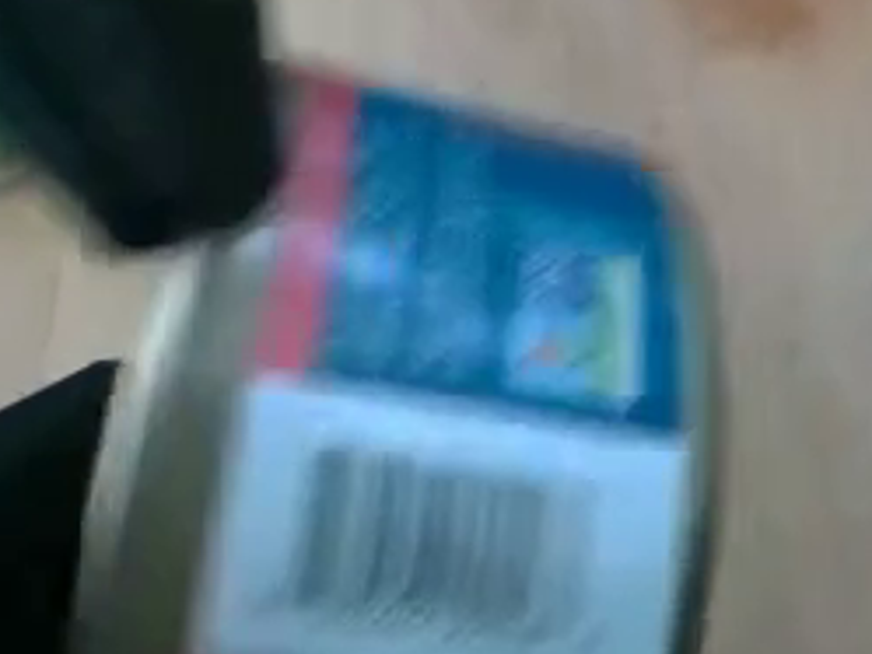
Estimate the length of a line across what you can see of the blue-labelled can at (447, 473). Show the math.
True size ≈ 4.4 cm
Opposite edges: (107, 432), (712, 505)
Apparent size = √((712 - 107)² + (505 - 432)²) = 609 px
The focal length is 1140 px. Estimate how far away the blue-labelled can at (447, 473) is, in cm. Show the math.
Distance from the camera = focal length · true size / apparent size = 1140 · 4.4 / 609 = 8.2 cm
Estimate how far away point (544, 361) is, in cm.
8.2
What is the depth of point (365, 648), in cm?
7.6
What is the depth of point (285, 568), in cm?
7.6
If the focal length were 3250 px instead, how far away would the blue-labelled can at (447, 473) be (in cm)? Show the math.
Distance from the camera = focal length · true size / apparent size = 3250 · 4.4 / 609 = 23.5 cm
